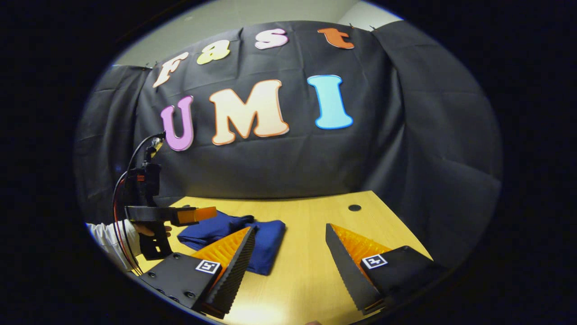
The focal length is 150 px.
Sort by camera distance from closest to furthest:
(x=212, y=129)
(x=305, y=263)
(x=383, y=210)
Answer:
(x=305, y=263) → (x=383, y=210) → (x=212, y=129)

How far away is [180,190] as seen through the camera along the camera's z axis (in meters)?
0.747

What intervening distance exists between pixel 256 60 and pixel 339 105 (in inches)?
20.16

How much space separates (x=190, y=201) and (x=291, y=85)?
3.125ft

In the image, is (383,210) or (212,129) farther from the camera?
(212,129)

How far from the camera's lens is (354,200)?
579 mm

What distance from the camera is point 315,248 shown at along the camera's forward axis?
34.1cm

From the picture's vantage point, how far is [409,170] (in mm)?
593

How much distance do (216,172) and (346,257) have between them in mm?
731

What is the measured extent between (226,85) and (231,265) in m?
0.790

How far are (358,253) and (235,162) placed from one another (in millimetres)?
660

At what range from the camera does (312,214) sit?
1.760 feet

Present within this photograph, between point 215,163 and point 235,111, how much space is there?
30.7 centimetres

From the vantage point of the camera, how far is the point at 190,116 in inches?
22.51

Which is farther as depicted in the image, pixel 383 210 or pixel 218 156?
pixel 218 156

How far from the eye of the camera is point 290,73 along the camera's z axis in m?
0.570

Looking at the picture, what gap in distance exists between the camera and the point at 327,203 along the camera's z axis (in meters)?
0.598

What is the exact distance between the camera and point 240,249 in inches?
3.71

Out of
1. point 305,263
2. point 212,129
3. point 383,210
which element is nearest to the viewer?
point 305,263

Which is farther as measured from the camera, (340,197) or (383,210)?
(340,197)

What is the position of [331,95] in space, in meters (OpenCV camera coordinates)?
(0.196, -0.368, 0.574)

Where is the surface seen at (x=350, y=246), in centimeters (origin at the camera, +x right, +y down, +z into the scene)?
(5.1, 7.6, 9.5)

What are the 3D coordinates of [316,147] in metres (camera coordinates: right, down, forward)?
(0.119, -0.091, 0.624)
